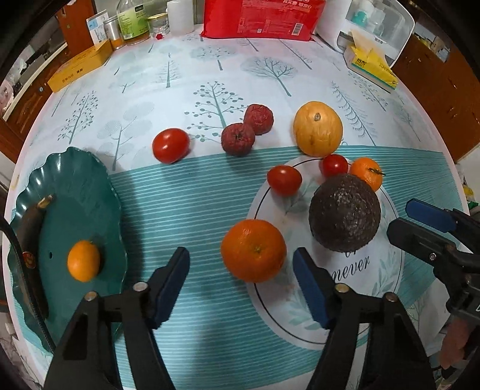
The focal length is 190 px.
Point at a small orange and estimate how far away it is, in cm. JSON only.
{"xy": [252, 248], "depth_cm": 11.3}
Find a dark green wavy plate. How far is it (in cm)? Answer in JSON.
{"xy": [84, 210], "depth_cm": 13.8}
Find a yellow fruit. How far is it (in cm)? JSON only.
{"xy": [317, 125], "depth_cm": 14.3}
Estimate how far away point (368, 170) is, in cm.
14.7
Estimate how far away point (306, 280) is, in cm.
9.1
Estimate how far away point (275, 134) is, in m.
0.188
